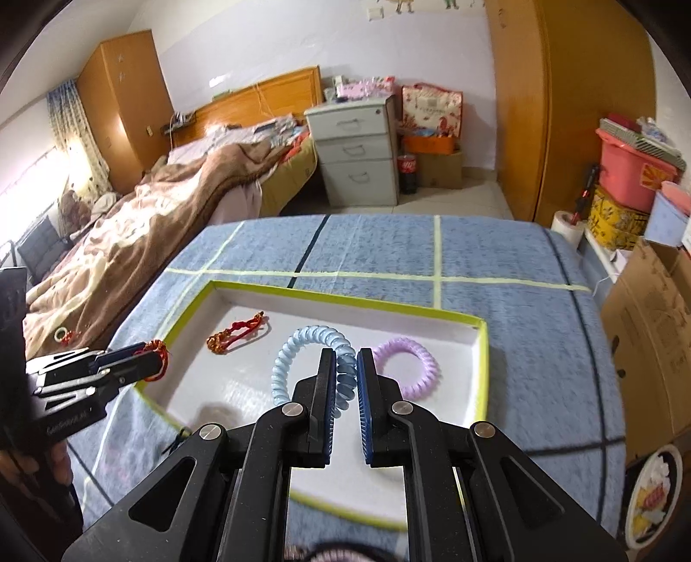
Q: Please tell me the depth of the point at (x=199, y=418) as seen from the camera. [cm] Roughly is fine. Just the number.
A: 19
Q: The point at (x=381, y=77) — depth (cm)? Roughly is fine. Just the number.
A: 120
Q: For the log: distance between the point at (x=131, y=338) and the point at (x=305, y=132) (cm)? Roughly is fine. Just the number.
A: 137
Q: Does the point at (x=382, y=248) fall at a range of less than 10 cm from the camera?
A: no
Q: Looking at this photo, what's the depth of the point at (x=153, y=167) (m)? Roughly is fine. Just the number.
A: 1.57
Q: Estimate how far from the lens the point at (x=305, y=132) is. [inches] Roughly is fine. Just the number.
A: 50
